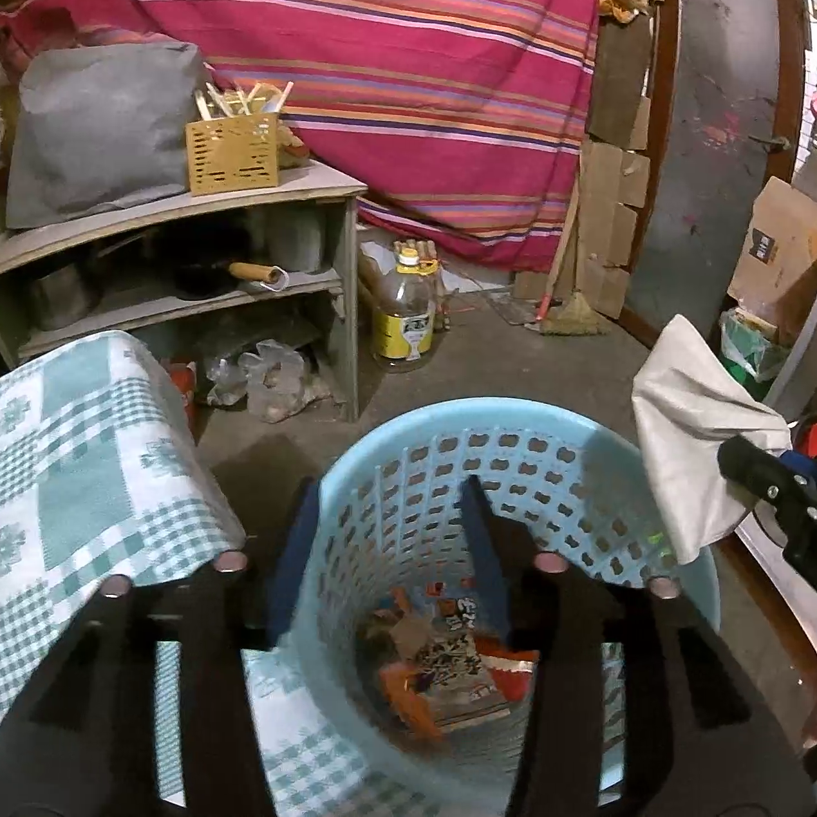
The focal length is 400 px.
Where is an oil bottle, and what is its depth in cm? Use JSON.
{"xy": [405, 298], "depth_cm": 100.8}
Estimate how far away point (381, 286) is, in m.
1.028
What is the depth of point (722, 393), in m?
0.129
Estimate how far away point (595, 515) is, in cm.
26.6
